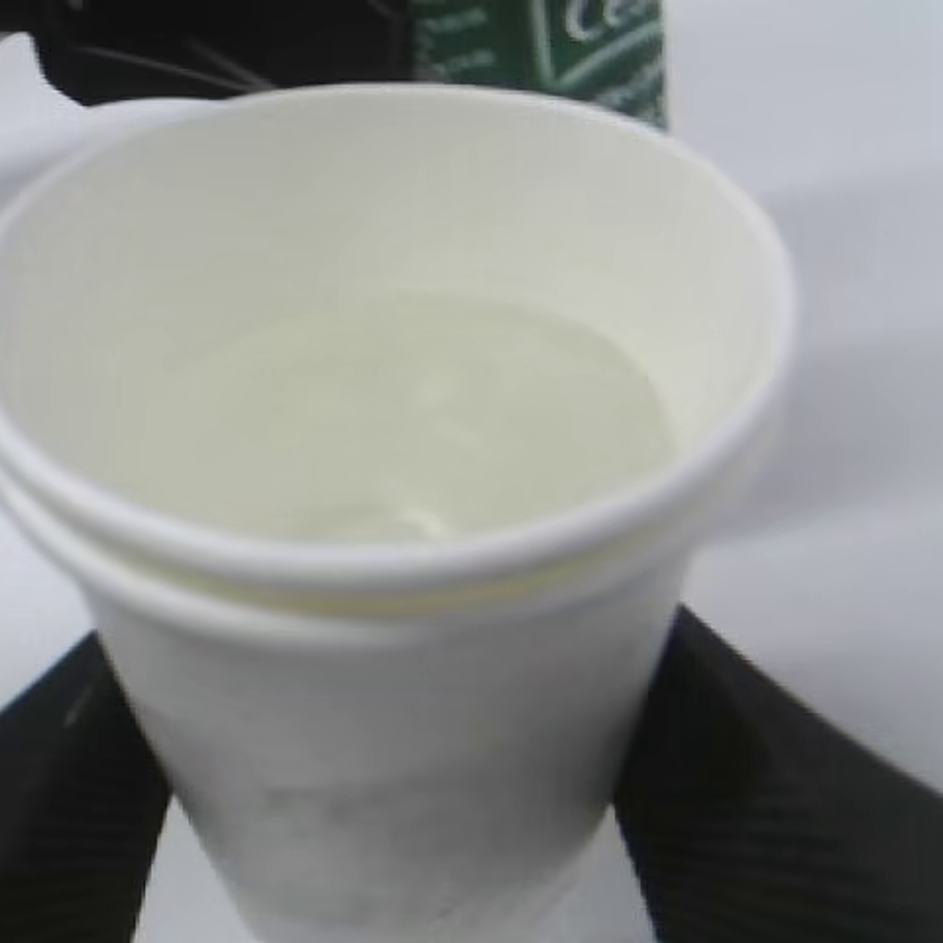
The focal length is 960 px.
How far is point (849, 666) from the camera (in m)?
0.21
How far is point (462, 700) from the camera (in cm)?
7.2
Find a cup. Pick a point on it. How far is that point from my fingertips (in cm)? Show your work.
Where the fingertips would meet: at (392, 638), depth ~ 12.1 cm
Cup: at (386, 725), depth ~ 7.4 cm
Ahead = object depth - fingertip depth = 7.4 - 12.1 = -4.7 cm
Right of the fingertips ~ 0.0 cm
Down from the fingertips ~ -0.3 cm
Distance = sqrt(ahead**2 + right**2 + down**2) = sqrt((-4.7)**2 + 0.0**2 + (-0.3)**2) = 4.7 cm
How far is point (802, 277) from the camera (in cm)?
33.4
